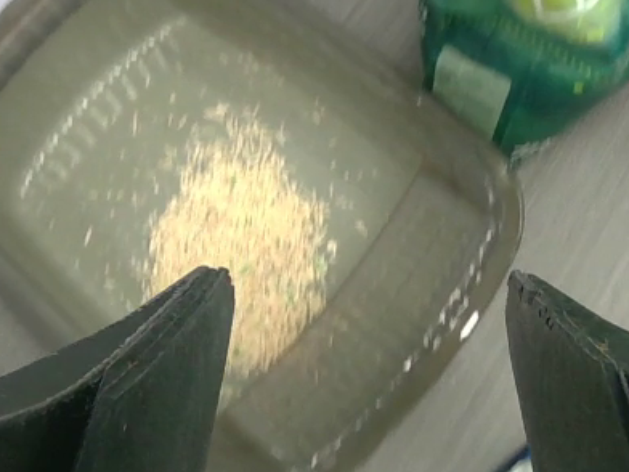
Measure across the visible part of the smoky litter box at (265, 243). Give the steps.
Real span: about 33.7 cm
Endpoints: (7, 10), (426, 388)
Span in the image = sqrt((426 - 7)^2 + (388 - 10)^2) = 564 px
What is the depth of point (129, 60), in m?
0.492
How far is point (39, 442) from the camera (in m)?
0.063
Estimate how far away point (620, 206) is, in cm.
42.8
